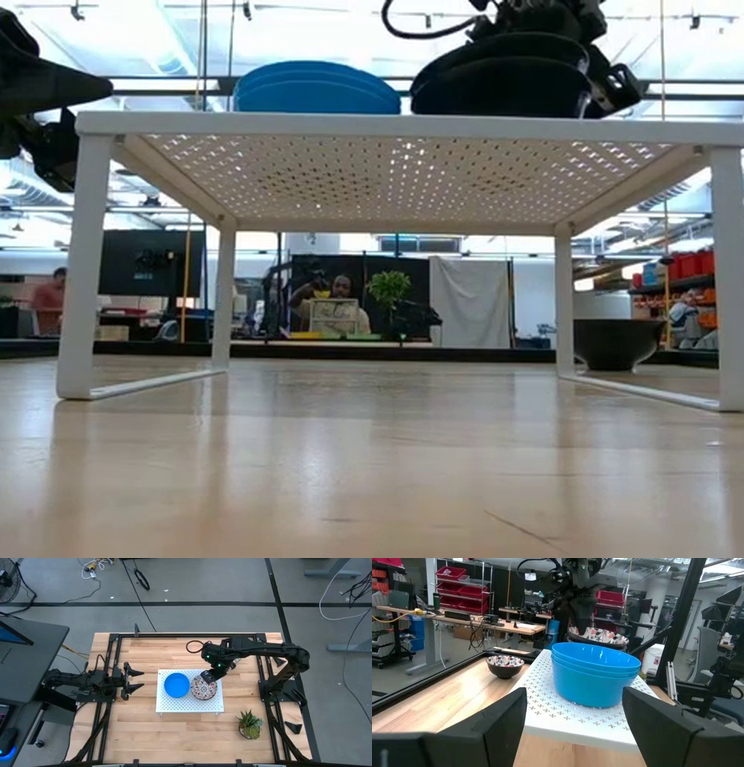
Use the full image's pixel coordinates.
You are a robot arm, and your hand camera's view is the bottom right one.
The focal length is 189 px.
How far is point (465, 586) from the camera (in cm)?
400.1
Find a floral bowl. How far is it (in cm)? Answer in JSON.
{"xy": [599, 635], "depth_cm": 42.3}
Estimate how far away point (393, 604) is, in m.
2.25
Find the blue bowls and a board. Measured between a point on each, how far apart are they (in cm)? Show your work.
Blue bowls: pixel (594, 675), depth ≈ 20.8 cm
Board: pixel (575, 717), depth ≈ 21.0 cm
Offset in the image plane ≈ 5.2 cm
Depth offset = 21.0 - 20.8 = 0.2 cm
Distance = √(offset in the image plane² + depth offset²) = √(5.2² + 0.2²) = 5.2 cm
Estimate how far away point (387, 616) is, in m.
2.38
